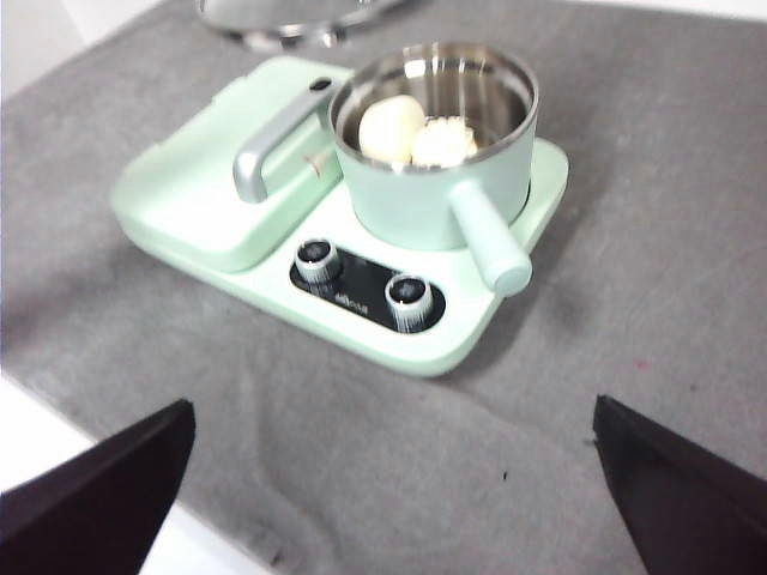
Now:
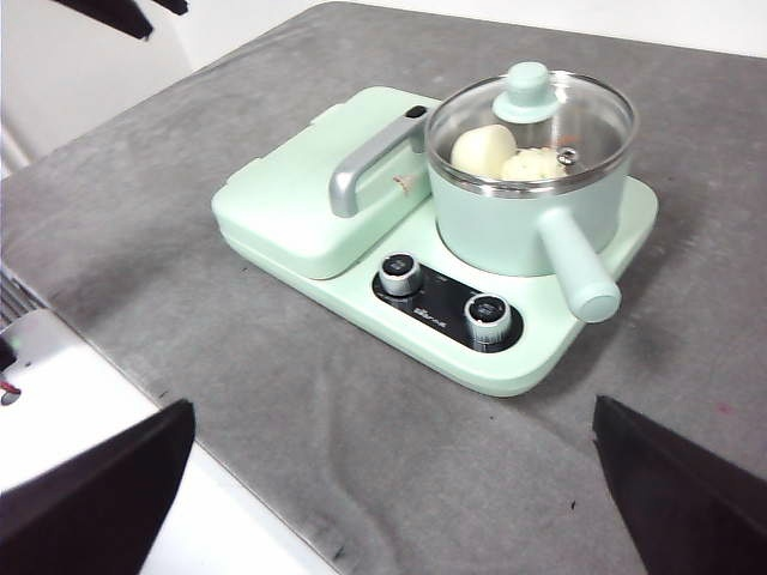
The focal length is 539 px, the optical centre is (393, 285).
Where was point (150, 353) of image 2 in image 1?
[57, 368]
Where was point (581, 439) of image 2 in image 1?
[509, 408]
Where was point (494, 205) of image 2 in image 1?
[405, 183]
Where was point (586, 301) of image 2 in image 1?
[499, 275]
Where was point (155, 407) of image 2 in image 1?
[68, 427]
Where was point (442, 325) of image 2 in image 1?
[365, 310]
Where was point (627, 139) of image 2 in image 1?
[531, 109]
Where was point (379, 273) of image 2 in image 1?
[295, 262]
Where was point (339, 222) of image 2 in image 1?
[249, 209]
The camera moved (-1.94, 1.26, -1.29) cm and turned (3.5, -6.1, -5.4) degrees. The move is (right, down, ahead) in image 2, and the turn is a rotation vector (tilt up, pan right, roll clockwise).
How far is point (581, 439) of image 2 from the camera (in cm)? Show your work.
In image 1: (509, 408)
Lens distortion: small
Without the rotation = (509, 408) rotated by (-3.5, 6.1, 5.4) degrees = (559, 461)
Parallax in x = 559 - 581 = -22 px
Pixels from centre = 559 - 393 = 166 px
Depth = (focal length * move right - pixels from centre * move ahead) / parallax = (539 * (-1.94) - 166 * (-1.29)) / (-22) = (-1045.66 - (-214.14)) / (-22) = -831.52 / (-22) = 37.8 cm
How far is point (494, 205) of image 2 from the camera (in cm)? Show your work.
In image 1: (405, 183)
Lens distortion: small
Without the rotation = (405, 183) rotated by (-3.5, 6.1, 5.4) degrees = (470, 220)
Parallax in x = 470 - 494 = -24 px
Pixels from centre = 470 - 393 = 77 px
Depth = (focal length * move right - pixels from centre * move ahead) / parallax = (539 * (-1.94) - 77 * (-1.29)) / (-24) = (-1045.66 - (-99.33)) / (-24) = -946.33 / (-24) = 39.4 cm
